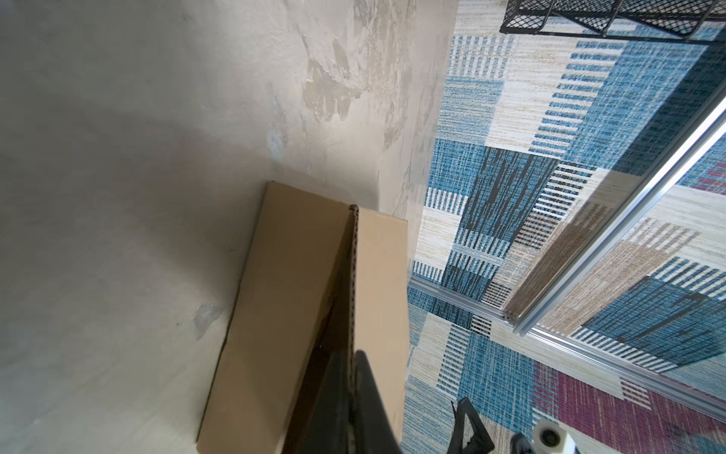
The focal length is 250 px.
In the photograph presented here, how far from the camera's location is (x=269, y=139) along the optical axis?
0.132m

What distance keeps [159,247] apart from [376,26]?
20.3cm

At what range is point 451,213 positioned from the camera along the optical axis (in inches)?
28.85

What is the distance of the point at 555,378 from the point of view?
29.98 inches

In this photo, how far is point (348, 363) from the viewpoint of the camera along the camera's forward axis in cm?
8.4

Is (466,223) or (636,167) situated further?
(466,223)

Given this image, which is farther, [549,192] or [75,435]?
[549,192]

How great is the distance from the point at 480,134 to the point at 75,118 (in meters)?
0.632

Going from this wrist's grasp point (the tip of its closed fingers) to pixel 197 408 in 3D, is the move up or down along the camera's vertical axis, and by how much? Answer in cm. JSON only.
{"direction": "down", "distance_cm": 4.8}

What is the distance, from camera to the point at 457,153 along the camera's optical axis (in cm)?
61.3

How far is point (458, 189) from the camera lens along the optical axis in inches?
26.59

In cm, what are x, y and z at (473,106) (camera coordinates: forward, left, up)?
(53.0, -26.2, 22.1)

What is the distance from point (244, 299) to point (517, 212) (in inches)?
27.34

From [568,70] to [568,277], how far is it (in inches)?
17.24

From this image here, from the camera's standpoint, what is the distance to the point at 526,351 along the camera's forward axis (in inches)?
32.13

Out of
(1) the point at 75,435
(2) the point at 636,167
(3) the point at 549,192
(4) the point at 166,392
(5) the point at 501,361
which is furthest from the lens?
(5) the point at 501,361

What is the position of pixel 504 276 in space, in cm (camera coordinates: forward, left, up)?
(78.8, -48.4, -16.6)

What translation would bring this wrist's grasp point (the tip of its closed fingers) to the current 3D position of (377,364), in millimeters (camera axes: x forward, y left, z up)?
(38, -16, -19)

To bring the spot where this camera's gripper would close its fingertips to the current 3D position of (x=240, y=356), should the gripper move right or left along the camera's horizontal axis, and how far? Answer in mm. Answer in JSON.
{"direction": "left", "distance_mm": 56}

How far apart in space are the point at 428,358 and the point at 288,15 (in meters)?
0.924

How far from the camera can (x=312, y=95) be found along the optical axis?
5.97 inches

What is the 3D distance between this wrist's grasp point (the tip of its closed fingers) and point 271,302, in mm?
52

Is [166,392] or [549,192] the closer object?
[166,392]

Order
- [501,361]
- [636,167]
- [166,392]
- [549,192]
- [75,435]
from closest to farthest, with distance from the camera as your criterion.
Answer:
[75,435] → [166,392] → [636,167] → [549,192] → [501,361]

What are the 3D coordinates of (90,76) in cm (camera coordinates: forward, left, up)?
(6.8, 6.9, 3.6)

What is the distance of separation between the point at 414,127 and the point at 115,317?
1.250 ft

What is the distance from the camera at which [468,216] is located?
715 mm
